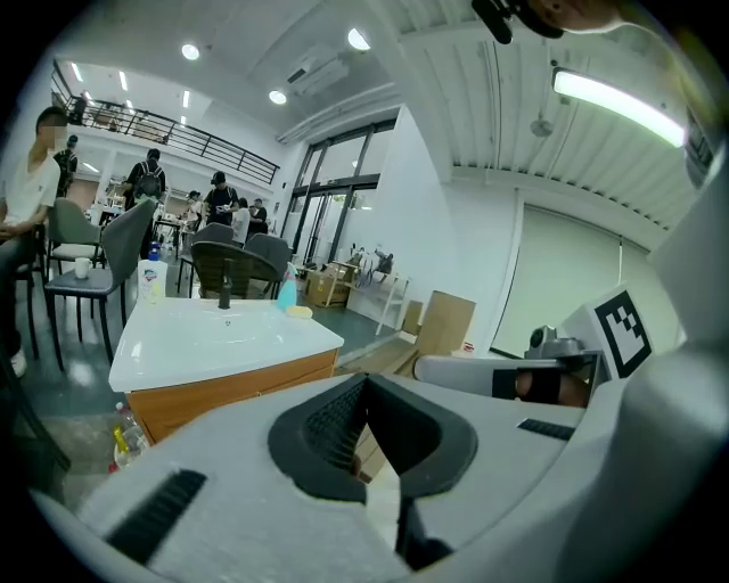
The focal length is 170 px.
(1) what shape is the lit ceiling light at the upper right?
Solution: It's a long, narrow strip with rounded ends.
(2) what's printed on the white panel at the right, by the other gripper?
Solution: a black and white square marker
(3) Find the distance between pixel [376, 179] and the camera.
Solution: 3.20 m
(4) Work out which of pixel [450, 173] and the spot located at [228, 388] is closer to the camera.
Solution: the spot located at [228, 388]
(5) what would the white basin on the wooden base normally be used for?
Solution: It's normally used for washing hands or face.
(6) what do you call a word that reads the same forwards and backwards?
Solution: a palindrome
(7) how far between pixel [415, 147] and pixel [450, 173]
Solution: 1.05 m
